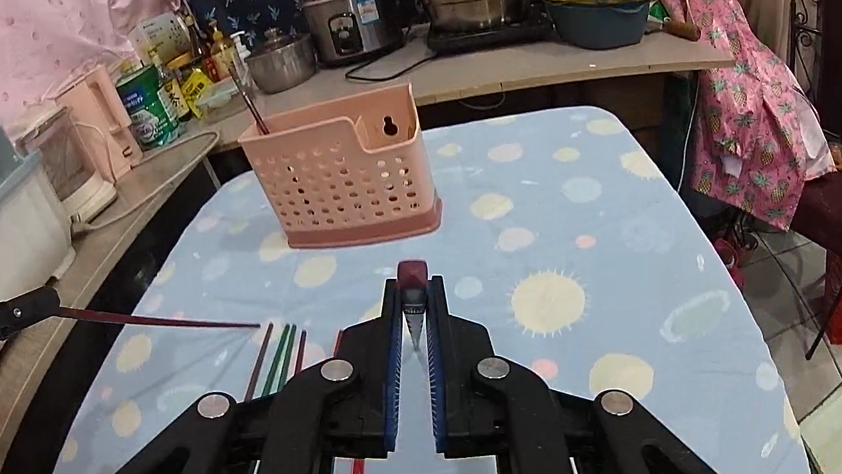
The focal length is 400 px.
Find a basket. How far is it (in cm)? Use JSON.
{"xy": [342, 169], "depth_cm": 38.8}
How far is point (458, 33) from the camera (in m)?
0.826
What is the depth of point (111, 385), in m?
0.319
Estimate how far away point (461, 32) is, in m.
0.827
